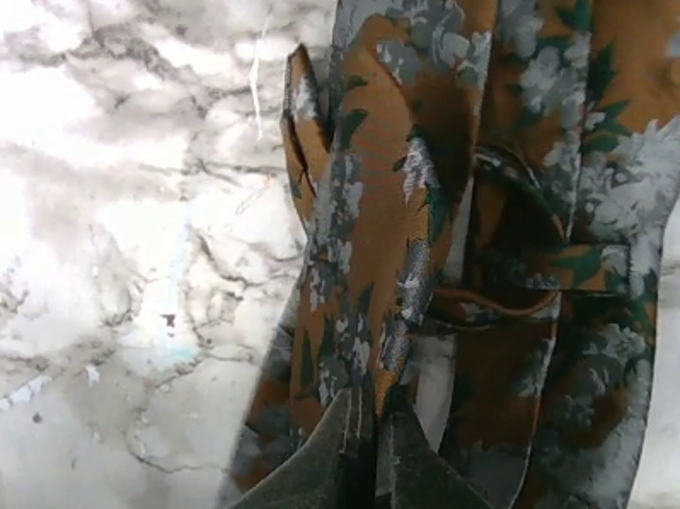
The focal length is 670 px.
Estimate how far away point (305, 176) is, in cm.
21.7
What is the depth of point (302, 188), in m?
0.223
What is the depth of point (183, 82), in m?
0.241
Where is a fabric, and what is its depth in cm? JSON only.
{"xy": [510, 68], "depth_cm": 18.7}
